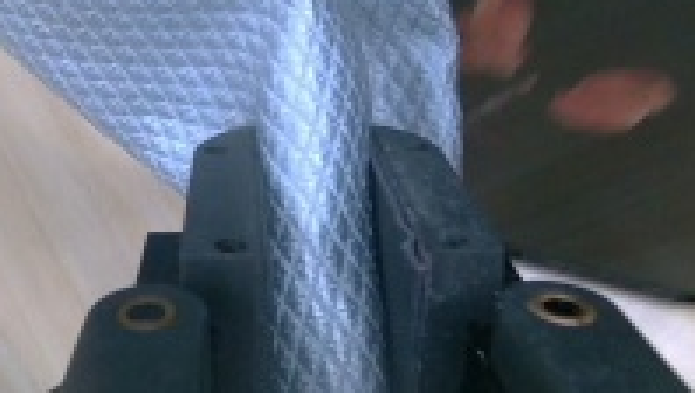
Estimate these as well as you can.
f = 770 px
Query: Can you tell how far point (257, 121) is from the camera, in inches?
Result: 3.6 in.
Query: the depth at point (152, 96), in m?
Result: 0.096 m.
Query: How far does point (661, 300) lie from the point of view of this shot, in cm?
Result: 21.4 cm.
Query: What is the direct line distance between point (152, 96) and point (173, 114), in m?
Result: 0.004 m.
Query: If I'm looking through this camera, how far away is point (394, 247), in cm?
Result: 7.7 cm.
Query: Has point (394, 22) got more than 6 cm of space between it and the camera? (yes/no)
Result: Yes.
